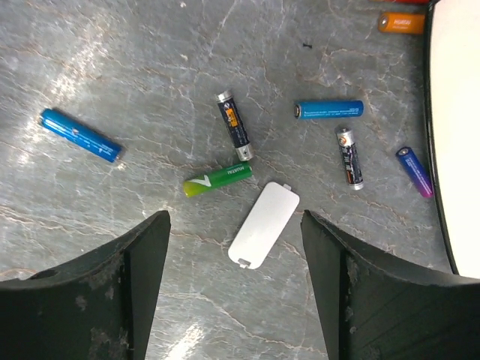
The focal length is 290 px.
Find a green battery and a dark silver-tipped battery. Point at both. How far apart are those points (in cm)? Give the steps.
Green battery: pixel (200, 184), depth ≈ 17.9 cm
Dark silver-tipped battery: pixel (227, 106), depth ≈ 16.6 cm
Gap in the image plane ≈ 4.7 cm
Depth gap = 17.9 − 16.6 = 1.3 cm
Straight-line distance = √(gap in the image plane² + depth gap²) = √(4.7² + 1.3²) = 4.9 cm
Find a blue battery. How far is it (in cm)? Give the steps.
Pixel: (54, 120)
Edges: (75, 143), (85, 126)
Apparent size = √((85 − 75)² + (143 − 126)²) = 20 px
Actual size ≈ 1.1 cm
Depth = focal length × actual size / apparent size = 290 × 1.1 / 20 = 15.9 cm
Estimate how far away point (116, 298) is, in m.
0.084
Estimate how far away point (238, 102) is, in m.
0.176
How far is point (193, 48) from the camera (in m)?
0.162
